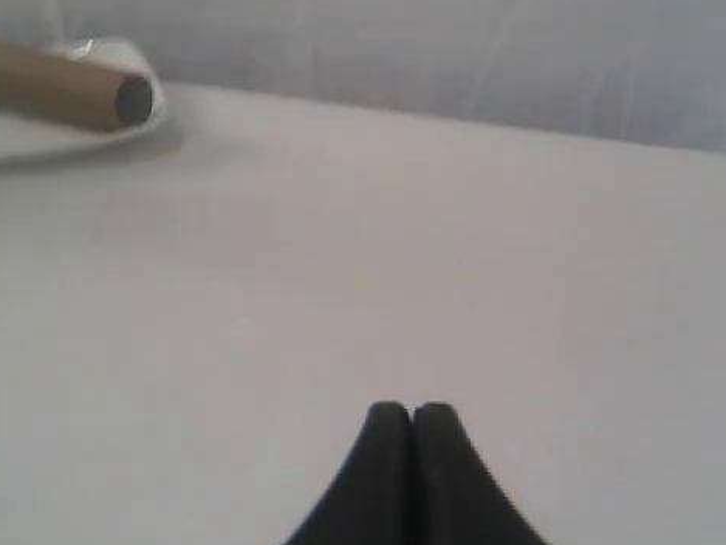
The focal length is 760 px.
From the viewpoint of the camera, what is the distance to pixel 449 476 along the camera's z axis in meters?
0.09

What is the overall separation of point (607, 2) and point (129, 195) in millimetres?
412

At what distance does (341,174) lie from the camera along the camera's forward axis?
585mm

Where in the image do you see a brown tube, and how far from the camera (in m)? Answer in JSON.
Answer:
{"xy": [25, 78], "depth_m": 0.583}

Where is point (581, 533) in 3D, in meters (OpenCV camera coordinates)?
(0.088, 0.105, 0.306)

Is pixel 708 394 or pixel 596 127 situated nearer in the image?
pixel 708 394

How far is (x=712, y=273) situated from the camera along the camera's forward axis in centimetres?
49.3

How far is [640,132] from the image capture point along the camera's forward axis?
27.00 inches

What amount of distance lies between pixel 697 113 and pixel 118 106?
0.49 meters

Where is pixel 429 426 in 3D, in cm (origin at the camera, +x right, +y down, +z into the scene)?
(0.9, 2.2, 10.8)

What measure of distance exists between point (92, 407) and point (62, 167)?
265 mm

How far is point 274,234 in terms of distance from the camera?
19.41 inches

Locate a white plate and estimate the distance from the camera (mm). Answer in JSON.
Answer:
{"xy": [2, 135], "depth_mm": 587}

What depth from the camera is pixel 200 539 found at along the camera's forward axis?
0.29 metres

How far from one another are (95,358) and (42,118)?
29.8 cm

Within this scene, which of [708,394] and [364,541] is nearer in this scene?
[364,541]

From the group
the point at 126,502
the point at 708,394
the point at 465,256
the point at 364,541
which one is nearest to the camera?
the point at 364,541

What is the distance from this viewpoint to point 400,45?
68.0 cm

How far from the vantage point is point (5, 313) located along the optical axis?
1.313 feet
